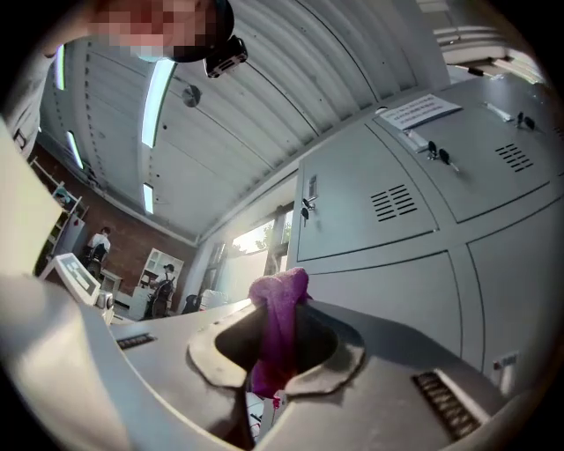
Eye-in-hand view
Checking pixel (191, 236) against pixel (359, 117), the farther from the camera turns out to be pixel (191, 236).
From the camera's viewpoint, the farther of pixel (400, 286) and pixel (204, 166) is pixel (204, 166).
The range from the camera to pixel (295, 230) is 0.341 m.
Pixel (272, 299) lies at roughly 0.093 m from the camera.
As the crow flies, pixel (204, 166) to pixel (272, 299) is 2.259 m.
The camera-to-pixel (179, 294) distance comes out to 3.047 m.
